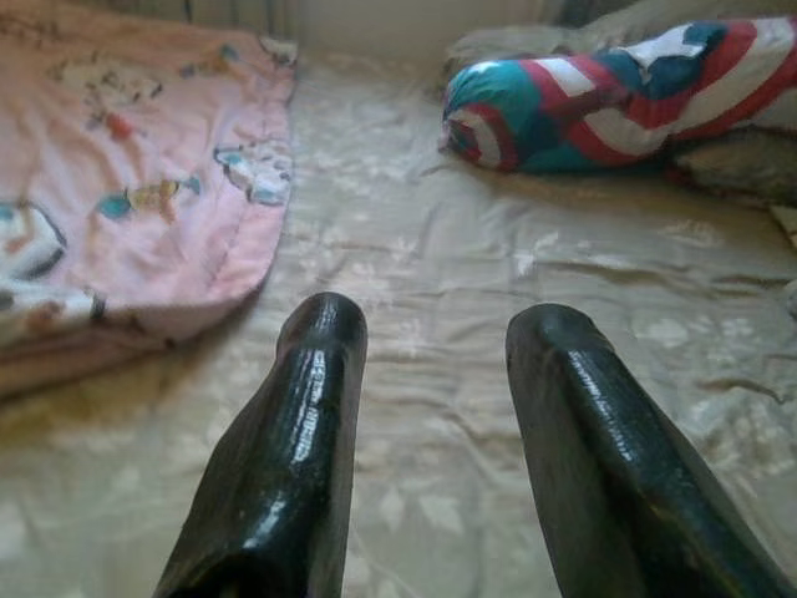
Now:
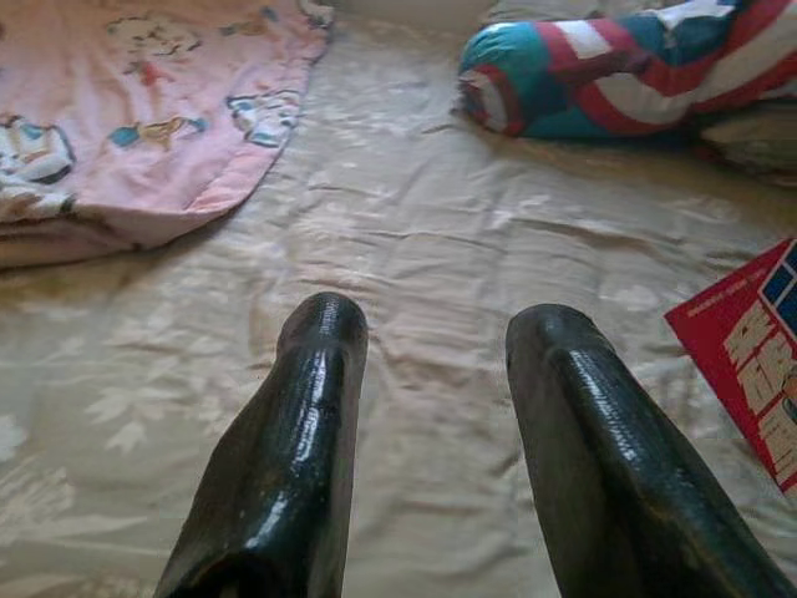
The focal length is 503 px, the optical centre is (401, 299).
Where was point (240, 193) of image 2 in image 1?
[264, 264]
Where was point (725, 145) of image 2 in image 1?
[697, 171]
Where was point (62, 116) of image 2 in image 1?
[34, 188]
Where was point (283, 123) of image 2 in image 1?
[282, 177]
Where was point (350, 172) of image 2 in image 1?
[363, 226]
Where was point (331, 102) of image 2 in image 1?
[318, 147]
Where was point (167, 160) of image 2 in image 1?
[174, 232]
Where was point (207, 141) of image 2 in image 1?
[208, 205]
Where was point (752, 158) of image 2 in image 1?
[723, 182]
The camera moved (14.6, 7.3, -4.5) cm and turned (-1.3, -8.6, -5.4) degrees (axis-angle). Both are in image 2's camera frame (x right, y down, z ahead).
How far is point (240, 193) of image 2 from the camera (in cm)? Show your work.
Match in image 1: (264, 264)
Lens distortion: small
Without the rotation = (264, 264) rotated by (1.3, 8.6, 5.4) degrees = (346, 245)
Disparity in x = 346 - 240 = 106 px
Pixels from centre = 346 - 401 = -55 px
Depth = (focal length · move right - pixels from centre · move ahead) / disparity = (503 · 14.6 - (-55) · (-4.5)) / 106 = (7343.8 - 247.5) / 106 = 7096.3 / 106 = 66.9 cm
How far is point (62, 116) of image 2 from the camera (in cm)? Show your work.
Match in image 1: (34, 188)
Lens distortion: small
Without the rotation = (34, 188) rotated by (1.3, 8.6, 5.4) degrees = (148, 158)
Disparity in x = 148 - 62 = 86 px
Pixels from centre = 148 - 401 = -253 px
Depth = (focal length · move right - pixels from centre · move ahead) / disparity = (503 · 14.6 - (-253) · (-4.5)) / 86 = (7343.8 - 1138.5) / 86 = 6205.3 / 86 = 72.2 cm
